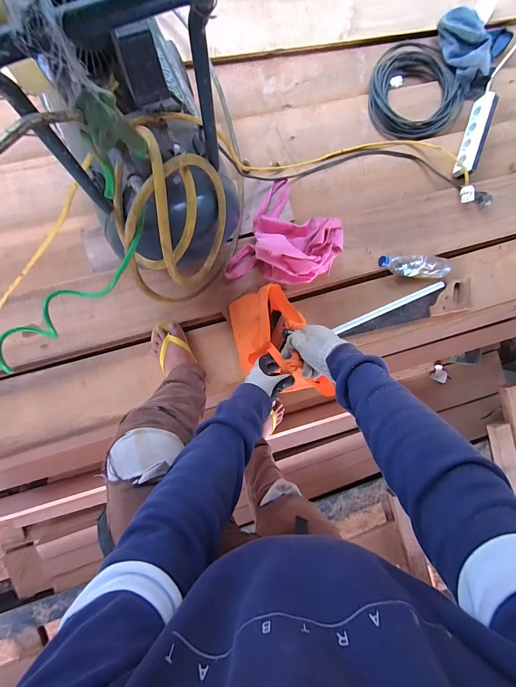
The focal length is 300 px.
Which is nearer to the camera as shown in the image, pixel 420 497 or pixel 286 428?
pixel 420 497

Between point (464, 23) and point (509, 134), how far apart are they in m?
0.371

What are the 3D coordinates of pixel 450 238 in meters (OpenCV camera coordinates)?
(0.625, -0.340, 0.980)

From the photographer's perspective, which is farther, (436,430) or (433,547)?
(436,430)

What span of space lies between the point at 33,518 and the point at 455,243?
1851 millimetres

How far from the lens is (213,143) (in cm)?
46.8

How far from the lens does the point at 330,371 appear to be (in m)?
0.487

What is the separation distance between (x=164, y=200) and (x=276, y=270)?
1.609ft

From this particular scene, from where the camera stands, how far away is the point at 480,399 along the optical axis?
1.361 meters

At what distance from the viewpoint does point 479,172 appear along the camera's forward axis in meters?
1.053

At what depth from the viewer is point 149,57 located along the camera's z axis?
0.384 meters

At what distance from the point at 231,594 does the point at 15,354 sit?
2.834 feet

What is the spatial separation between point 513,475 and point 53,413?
5.722 feet

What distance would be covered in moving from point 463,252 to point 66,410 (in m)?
1.335

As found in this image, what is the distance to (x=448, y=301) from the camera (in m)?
0.968

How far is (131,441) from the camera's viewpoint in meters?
0.428

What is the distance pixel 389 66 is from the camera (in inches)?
38.18

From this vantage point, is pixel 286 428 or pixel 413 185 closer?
pixel 413 185

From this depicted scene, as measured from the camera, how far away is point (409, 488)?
1.071 ft

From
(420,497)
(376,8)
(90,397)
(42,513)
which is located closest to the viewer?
(420,497)

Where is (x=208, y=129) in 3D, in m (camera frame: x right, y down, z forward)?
(-0.071, -0.311, 0.440)

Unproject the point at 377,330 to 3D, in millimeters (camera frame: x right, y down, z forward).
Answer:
(379, -41, 961)

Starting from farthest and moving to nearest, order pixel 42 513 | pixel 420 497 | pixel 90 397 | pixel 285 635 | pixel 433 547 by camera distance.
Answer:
pixel 42 513, pixel 90 397, pixel 420 497, pixel 433 547, pixel 285 635
